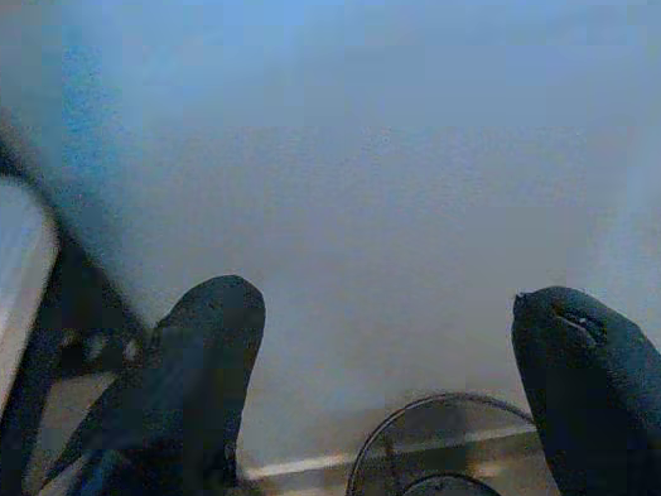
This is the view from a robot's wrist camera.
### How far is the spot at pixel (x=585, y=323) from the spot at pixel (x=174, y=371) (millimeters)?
Close to 60 mm.

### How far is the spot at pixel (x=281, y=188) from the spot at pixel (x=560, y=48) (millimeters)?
Close to 182 mm.

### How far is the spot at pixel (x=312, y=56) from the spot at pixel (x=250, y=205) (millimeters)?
Close to 113 mm.

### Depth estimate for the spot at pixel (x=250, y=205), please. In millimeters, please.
I'd say 344 mm.

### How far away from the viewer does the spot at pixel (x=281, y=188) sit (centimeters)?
Looks like 33.7 cm.

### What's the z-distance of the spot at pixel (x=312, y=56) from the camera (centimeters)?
That's 26.8 cm.

